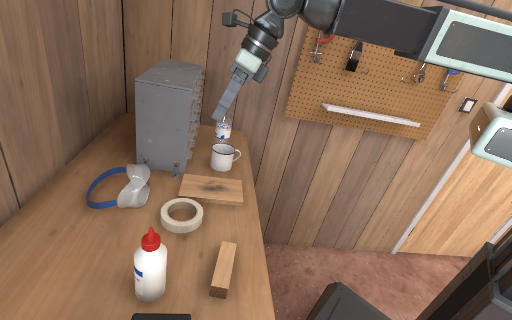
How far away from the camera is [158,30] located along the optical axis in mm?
1104

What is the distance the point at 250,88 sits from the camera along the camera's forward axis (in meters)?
1.27

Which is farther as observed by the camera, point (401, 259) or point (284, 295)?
point (401, 259)

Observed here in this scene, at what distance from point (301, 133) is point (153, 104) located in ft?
2.91

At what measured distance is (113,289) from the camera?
1.613ft

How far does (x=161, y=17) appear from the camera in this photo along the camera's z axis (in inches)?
42.55

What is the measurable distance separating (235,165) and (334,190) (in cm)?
92.3

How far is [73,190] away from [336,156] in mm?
1313

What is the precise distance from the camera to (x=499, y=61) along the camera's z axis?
50.3 cm

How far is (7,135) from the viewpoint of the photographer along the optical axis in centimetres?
54.5

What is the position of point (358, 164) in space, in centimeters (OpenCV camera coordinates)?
(65.0, 2.9, 158.1)

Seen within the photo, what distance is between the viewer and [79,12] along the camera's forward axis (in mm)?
753

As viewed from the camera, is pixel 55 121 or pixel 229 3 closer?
pixel 55 121

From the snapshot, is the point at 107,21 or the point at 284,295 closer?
the point at 107,21

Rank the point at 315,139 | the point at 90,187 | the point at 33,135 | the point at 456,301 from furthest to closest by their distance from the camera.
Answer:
the point at 315,139 → the point at 456,301 → the point at 90,187 → the point at 33,135

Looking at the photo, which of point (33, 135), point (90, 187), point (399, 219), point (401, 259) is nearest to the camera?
point (33, 135)

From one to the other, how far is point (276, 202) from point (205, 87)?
2.845 ft

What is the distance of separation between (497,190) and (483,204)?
0.450 ft

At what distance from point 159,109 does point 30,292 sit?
51.3 cm

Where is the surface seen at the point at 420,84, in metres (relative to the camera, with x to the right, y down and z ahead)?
(0.876, -0.402, 1.327)

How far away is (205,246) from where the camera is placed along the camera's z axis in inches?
24.69

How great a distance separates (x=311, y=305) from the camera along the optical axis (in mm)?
1514

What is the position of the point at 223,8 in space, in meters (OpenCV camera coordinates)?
(-0.142, -0.661, 1.088)
